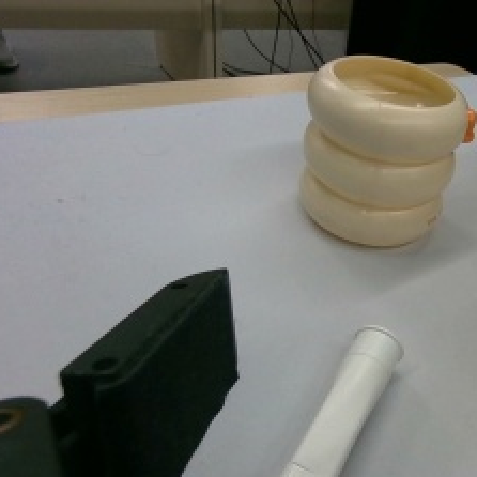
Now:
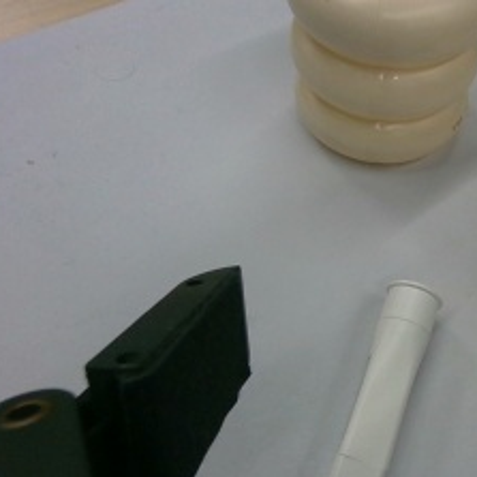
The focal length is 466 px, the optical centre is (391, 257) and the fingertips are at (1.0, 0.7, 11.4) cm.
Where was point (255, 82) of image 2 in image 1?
[267, 174]
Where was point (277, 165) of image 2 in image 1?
[273, 235]
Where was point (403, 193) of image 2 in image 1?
[380, 270]
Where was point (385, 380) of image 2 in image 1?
[344, 405]
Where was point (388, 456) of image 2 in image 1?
[336, 472]
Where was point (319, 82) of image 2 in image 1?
[321, 168]
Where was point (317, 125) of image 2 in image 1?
[314, 206]
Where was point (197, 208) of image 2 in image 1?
[197, 255]
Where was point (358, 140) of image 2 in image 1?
[347, 220]
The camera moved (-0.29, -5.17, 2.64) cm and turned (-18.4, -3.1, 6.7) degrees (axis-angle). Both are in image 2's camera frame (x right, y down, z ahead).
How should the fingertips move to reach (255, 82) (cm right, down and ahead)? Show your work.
Same point in image 1: (267, 174)
Lens distortion: small
With the camera's turn undone = (267, 174) rotated by (18.4, 3.1, -6.7) degrees = (262, 23)
Parallax in y = 23 - 82 = -59 px
Pixels from centre = 23 - 257 = -234 px
Depth = (focal length * move down - pixels from centre * move ahead) / parallax = (466 * (-5.17) - (-234) * 2.64) / (-59) = (-2409.22 - (-617.76)) / (-59) = -1791.46 / (-59) = 30.4 cm
Right of the camera = (x - centre x) * depth / focal length = (255 - 391) * 30.4 / 466 = -8.9 cm
Down from the camera = (y - centre y) * depth / focal length = (82 - 257) * 30.4 / 466 = -11.4 cm
From the fingertips = (right, down, depth) - fingertips = (-8.9, -11.4, 30.4) - (1.0, 0.7, 11.4) = (-9.9, -12.1, 19.0) cm
If I closed now, would that point be between the fingertips? no
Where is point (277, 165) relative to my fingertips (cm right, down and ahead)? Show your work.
Same point in image 1: (273, 235)
Lens distortion: small
With the camera's turn undone = (273, 235) rotated by (18.4, 3.1, -6.7) degrees = (282, 93)
Parallax in y = 93 - 165 = -72 px
Pixels from centre = 93 - 257 = -164 px
Depth = (focal length * move down - pixels from centre * move ahead) / parallax = (466 * (-5.17) - (-164) * 2.64) / (-72) = (-2409.22 - (-432.96)) / (-72) = -1976.26 / (-72) = 27.4 cm
Right of the camera = (x - centre x) * depth / focal length = (277 - 391) * 27.4 / 466 = -6.7 cm
Down from the camera = (y - centre y) * depth / focal length = (165 - 257) * 27.4 / 466 = -5.4 cm
From the fingertips = (right, down, depth) - fingertips = (-6.7, -5.4, 27.4) - (1.0, 0.7, 11.4) = (-7.7, -6.1, 16.0) cm
If I closed now, would that point be between the fingertips? no
